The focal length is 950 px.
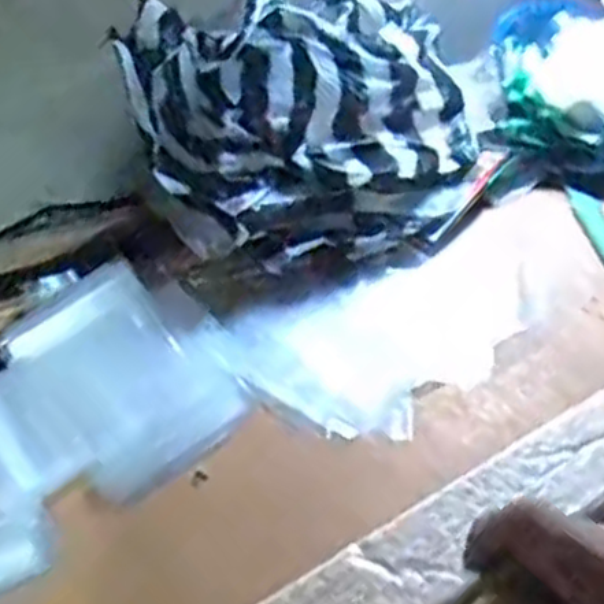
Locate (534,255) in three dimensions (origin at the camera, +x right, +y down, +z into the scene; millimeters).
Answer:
(212, -42, 866)

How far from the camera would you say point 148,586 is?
682mm

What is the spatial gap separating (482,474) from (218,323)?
285 millimetres

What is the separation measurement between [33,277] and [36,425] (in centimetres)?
14.5

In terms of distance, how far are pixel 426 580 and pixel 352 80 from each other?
448 mm

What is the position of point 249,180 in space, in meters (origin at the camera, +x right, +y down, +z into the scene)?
(-0.045, -0.104, 0.813)

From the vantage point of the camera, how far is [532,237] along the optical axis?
2.868ft

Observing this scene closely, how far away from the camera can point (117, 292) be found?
797 mm

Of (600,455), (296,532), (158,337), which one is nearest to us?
(600,455)

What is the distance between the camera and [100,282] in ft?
2.633

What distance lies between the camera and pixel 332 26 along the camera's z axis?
0.831 meters

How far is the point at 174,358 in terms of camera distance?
77.8cm

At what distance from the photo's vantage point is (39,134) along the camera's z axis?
2.664 ft

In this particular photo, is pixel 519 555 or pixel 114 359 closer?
pixel 519 555

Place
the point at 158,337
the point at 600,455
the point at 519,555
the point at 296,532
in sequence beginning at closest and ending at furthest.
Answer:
1. the point at 519,555
2. the point at 600,455
3. the point at 296,532
4. the point at 158,337

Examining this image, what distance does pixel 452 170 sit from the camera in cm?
86.9

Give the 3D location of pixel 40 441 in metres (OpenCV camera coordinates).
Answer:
(-0.199, 0.106, 0.720)

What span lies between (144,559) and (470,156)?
1.518 feet

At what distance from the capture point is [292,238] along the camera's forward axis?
812 mm

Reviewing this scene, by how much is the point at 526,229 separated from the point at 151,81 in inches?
14.35

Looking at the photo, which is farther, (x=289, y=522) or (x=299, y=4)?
(x=299, y=4)

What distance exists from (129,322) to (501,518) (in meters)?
0.467

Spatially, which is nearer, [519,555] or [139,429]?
[519,555]
